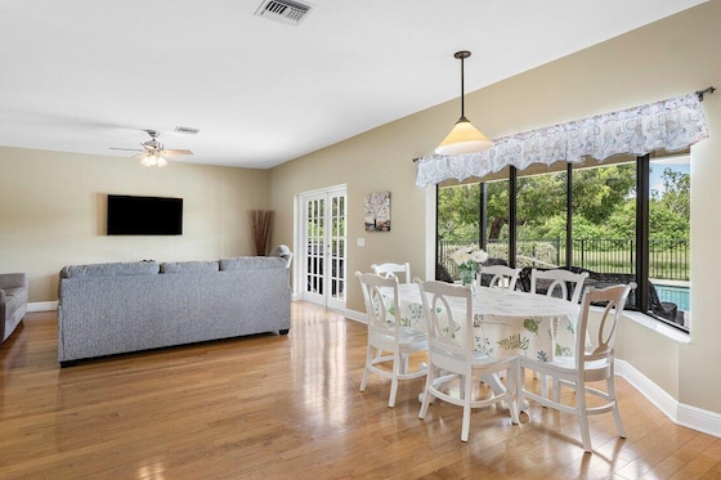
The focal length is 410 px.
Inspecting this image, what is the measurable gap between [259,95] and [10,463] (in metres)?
3.40

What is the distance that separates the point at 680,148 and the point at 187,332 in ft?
14.6

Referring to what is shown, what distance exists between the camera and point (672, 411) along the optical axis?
2751mm

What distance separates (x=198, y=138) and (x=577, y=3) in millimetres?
4809

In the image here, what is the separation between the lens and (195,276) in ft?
13.9

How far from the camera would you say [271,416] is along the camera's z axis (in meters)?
2.70

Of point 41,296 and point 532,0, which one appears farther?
point 41,296

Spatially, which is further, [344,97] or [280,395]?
[344,97]

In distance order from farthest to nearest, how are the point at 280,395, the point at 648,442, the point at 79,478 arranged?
the point at 280,395
the point at 648,442
the point at 79,478

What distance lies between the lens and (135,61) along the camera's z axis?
10.6 ft

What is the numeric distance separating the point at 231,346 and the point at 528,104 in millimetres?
3769

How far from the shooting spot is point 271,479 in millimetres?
2019

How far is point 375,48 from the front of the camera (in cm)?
311

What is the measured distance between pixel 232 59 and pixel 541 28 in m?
2.30

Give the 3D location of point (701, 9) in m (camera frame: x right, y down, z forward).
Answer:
(2.15, -1.46, 2.71)

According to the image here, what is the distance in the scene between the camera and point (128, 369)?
11.7ft

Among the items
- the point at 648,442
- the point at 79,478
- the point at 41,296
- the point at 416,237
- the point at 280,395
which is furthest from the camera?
the point at 41,296

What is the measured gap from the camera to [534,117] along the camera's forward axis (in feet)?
12.1

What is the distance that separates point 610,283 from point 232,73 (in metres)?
3.74

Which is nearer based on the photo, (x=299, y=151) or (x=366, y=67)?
(x=366, y=67)

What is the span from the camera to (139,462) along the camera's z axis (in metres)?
2.13

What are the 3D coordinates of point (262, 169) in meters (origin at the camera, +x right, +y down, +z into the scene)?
(-2.03, -1.45, 8.38)

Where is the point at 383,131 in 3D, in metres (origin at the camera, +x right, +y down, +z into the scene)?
(0.28, -1.39, 5.32)
